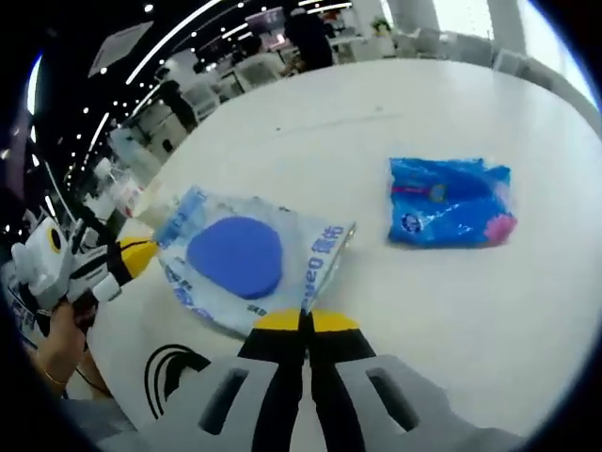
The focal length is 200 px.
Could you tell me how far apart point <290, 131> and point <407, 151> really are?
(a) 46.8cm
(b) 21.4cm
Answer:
b
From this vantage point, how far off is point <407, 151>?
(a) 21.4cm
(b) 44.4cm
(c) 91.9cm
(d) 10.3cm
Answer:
a
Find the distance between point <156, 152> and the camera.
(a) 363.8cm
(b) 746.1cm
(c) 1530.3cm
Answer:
a
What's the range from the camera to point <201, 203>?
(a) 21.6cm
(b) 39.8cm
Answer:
a
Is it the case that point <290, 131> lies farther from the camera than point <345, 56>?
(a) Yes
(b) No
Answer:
b
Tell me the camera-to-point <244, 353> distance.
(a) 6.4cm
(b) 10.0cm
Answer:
a
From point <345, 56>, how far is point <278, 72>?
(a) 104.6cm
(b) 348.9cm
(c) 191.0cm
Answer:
a
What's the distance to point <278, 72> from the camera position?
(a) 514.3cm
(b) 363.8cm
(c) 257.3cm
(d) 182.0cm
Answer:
d
